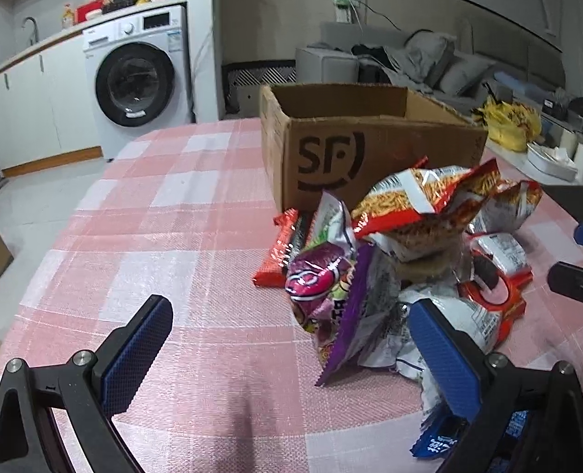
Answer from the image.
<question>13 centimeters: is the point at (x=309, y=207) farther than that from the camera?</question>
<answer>yes</answer>
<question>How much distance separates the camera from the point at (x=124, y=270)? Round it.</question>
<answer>22 centimeters</answer>
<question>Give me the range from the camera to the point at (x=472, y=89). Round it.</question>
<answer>170 centimeters</answer>
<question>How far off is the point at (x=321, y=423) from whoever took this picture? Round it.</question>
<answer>13 centimeters</answer>
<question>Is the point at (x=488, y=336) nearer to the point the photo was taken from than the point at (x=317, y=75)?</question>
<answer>yes</answer>
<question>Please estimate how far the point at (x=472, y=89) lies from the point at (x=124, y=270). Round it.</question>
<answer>248 centimeters</answer>
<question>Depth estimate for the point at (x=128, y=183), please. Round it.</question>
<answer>34 centimeters</answer>
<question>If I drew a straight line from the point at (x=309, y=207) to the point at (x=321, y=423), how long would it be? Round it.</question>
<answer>17 centimeters</answer>
